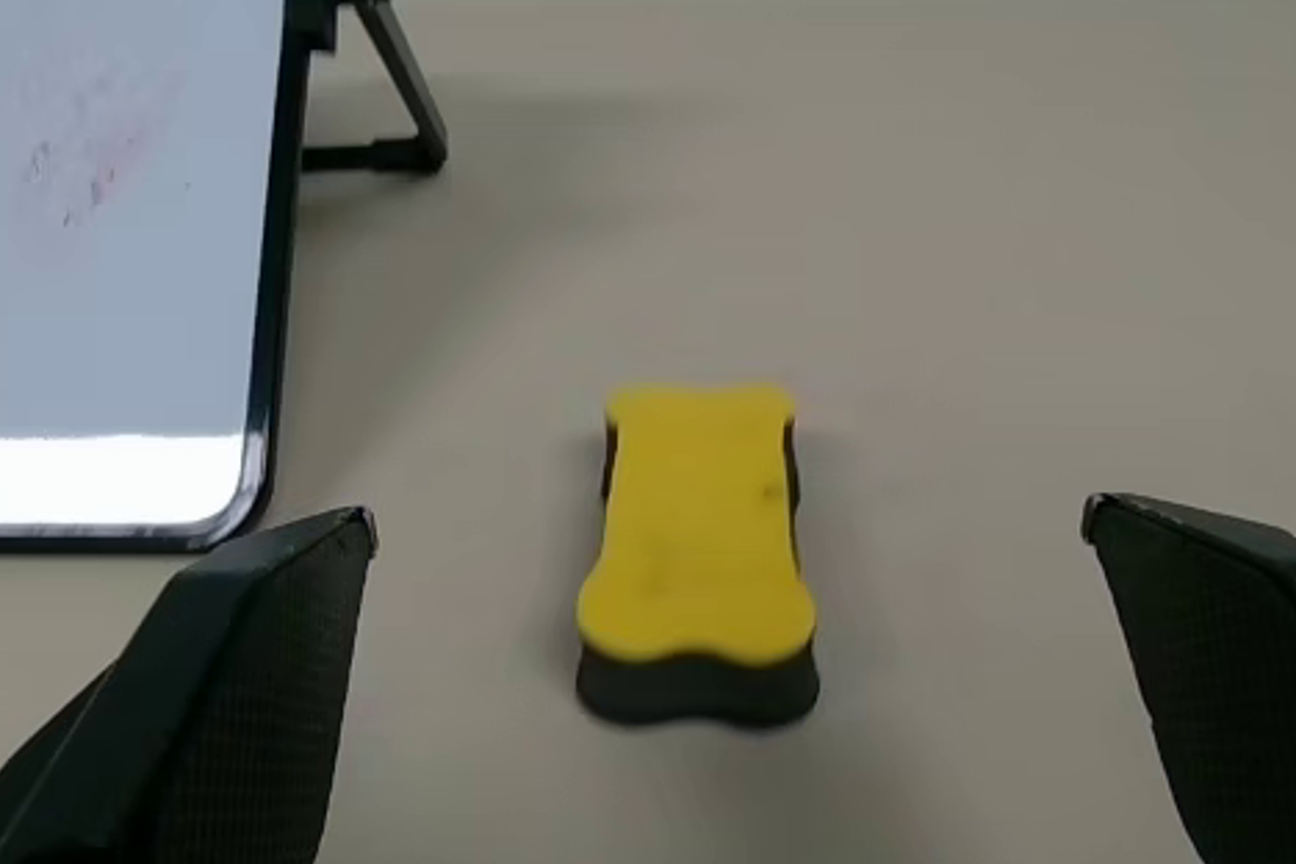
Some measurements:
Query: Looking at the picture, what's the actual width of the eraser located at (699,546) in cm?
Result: about 3.7 cm
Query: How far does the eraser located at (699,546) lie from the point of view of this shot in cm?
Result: about 20.0 cm
